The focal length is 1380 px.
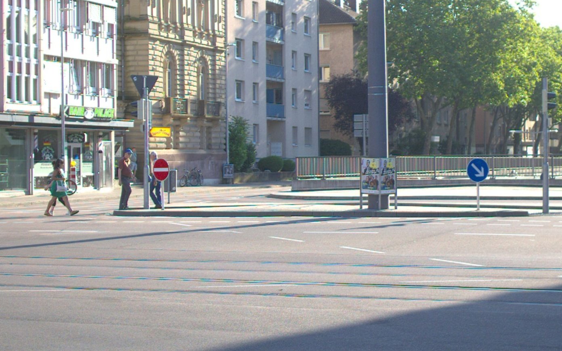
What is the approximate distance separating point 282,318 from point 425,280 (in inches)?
184

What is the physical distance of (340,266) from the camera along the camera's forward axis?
19463 mm

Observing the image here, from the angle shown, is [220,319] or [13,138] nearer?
[220,319]

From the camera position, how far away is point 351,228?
28120mm

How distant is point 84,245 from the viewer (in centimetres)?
2377

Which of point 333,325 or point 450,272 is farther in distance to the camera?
point 450,272

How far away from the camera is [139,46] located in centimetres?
7728

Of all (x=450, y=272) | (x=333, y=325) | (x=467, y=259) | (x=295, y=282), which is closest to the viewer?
(x=333, y=325)

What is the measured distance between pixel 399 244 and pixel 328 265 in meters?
3.77

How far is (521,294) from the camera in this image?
15358 mm

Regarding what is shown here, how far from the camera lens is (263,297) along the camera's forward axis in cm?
1511

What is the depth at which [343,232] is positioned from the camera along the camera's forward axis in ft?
88.1

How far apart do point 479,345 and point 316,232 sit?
15.8m

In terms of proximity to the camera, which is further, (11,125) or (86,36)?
(86,36)

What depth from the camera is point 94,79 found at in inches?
2722

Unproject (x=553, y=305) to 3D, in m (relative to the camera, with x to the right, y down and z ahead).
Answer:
(2.81, 1.33, 14.30)

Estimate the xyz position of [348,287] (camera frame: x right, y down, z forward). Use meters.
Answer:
(0.80, 1.32, 16.34)

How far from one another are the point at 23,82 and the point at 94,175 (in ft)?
22.9

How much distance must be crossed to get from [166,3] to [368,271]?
60438 mm

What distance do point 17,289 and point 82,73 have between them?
171ft

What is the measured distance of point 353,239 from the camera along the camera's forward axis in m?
24.5

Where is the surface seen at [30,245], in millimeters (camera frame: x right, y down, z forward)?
(-4334, 1204, 23825)

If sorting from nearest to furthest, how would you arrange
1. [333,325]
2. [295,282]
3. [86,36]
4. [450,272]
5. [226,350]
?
1. [226,350]
2. [333,325]
3. [295,282]
4. [450,272]
5. [86,36]
